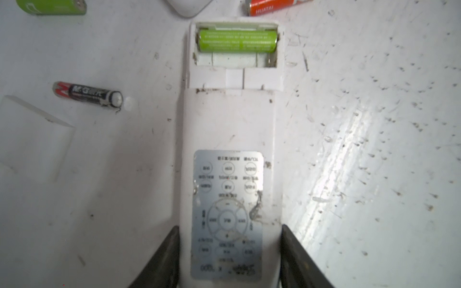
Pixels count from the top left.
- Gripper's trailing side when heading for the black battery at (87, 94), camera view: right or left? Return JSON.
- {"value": "right"}
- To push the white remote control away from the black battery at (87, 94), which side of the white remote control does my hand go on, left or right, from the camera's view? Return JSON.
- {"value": "left"}
